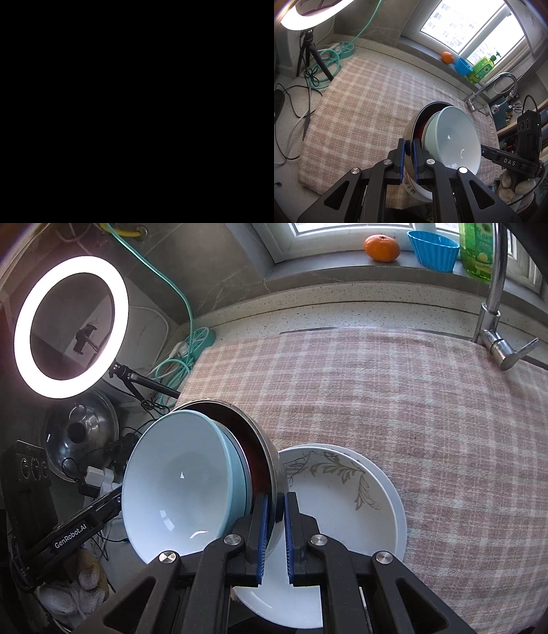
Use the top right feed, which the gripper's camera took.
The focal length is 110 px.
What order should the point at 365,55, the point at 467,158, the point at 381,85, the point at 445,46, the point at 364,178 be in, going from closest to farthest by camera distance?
the point at 364,178
the point at 467,158
the point at 381,85
the point at 365,55
the point at 445,46

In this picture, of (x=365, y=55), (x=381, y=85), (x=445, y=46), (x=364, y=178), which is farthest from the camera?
(x=445, y=46)

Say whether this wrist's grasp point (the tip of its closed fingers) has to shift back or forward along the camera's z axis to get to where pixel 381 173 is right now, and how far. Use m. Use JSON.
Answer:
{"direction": "back", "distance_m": 0.066}

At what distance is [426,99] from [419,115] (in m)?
0.24

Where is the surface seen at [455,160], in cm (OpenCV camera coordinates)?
(6.9, 6.8, 13.4)

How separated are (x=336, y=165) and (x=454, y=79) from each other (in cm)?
66.1

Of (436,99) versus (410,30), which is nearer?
(436,99)

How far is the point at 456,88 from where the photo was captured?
0.60 metres

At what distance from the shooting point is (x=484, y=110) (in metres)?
0.70

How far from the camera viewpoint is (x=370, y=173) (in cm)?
6.9

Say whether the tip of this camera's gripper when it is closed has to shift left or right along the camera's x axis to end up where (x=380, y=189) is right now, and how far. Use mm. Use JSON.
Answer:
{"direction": "left", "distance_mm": 17}

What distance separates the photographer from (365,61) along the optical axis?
0.33 meters

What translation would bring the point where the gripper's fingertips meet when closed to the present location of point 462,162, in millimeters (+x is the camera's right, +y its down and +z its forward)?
(82, 39, 5)

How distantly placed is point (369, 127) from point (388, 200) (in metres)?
0.19

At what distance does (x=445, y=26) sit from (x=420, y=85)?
16.42 inches

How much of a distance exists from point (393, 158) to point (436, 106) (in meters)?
0.10

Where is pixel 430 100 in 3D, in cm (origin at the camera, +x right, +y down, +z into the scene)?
(7.6, -4.8, 37.5)

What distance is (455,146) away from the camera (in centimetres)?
14.4

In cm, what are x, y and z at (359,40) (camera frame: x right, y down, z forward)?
(-23.7, -35.7, 37.5)

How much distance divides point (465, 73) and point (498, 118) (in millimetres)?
440

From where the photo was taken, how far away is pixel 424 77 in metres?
0.49

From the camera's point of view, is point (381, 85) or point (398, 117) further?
point (381, 85)

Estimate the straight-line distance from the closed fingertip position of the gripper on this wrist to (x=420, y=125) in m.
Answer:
0.03

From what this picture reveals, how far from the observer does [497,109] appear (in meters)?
0.46

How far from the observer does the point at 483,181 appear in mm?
328

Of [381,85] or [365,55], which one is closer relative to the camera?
[381,85]

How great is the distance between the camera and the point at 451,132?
14.6 cm
